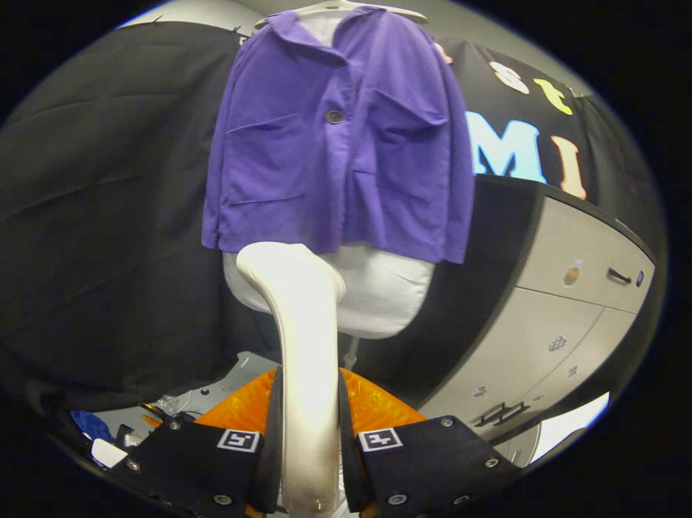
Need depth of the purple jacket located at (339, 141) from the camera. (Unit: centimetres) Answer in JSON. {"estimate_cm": 23.3}
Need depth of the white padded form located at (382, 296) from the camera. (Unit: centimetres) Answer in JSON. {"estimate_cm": 30.2}
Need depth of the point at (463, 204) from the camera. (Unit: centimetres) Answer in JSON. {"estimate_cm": 28.5}
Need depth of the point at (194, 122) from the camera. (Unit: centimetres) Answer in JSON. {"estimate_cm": 64.7}
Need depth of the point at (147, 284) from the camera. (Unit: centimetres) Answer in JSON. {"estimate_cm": 66.9}
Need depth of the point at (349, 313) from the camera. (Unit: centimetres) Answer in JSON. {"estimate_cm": 32.3}
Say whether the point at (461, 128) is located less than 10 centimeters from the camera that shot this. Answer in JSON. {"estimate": false}
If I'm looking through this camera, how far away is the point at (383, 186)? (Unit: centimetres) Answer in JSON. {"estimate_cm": 27.0}
